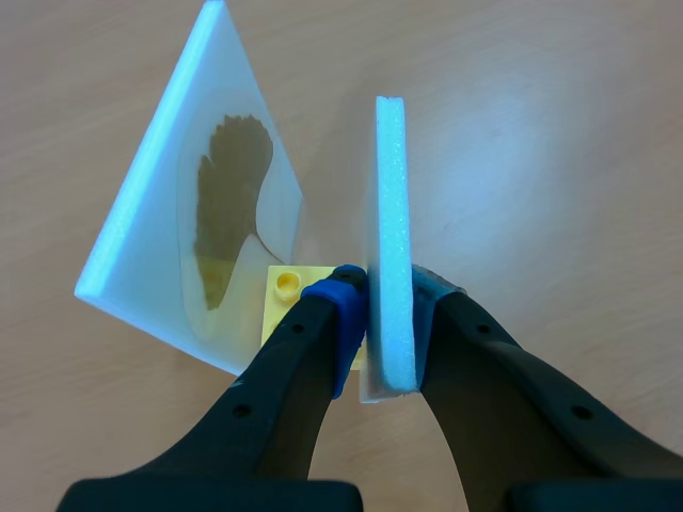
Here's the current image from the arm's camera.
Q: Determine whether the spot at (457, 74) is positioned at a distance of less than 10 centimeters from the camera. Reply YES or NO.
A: NO
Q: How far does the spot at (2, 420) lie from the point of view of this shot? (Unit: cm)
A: 18.1 centimeters
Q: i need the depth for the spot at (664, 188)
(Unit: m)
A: 0.183 meters
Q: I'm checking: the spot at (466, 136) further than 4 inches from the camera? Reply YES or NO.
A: YES
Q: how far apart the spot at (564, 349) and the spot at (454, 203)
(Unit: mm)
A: 77 millimeters
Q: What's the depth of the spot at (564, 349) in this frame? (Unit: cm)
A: 16.4 centimeters
